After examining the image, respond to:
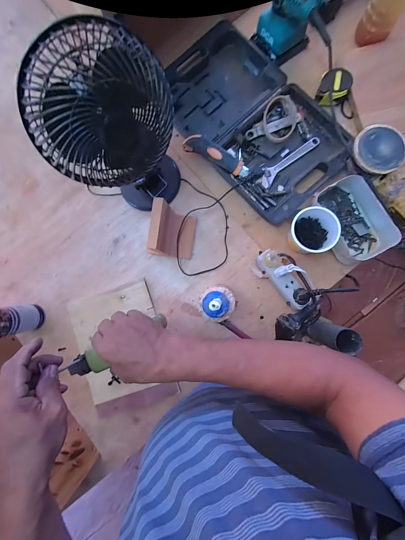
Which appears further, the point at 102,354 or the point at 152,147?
the point at 152,147

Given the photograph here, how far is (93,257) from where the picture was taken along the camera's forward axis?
582 mm

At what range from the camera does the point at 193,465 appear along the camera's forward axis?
0.786 feet

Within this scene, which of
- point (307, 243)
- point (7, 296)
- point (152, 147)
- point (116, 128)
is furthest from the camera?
point (7, 296)

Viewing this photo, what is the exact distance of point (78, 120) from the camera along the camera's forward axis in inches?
12.12

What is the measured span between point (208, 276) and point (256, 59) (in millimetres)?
548

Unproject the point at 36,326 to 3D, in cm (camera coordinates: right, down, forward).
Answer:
(-39.8, 13.6, 56.9)

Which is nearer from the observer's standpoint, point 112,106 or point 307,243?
point 112,106

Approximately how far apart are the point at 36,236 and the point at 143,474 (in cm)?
56.9

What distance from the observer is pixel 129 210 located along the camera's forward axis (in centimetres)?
59.9

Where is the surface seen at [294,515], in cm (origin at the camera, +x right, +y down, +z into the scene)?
(6.3, 16.9, 16.3)

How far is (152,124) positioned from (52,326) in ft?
1.704

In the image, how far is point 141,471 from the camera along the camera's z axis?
0.290 meters

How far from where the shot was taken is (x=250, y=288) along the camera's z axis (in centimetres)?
55.0

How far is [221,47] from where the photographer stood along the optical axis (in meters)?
0.582

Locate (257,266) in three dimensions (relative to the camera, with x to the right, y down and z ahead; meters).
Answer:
(0.126, -0.008, 0.546)

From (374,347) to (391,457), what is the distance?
1301mm

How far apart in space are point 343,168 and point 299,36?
0.334 meters

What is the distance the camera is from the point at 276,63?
0.572 meters

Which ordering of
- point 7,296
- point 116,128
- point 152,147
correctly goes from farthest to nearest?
1. point 7,296
2. point 152,147
3. point 116,128

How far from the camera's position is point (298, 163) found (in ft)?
1.866

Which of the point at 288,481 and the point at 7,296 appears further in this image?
the point at 7,296

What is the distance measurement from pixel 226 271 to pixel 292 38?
573 mm
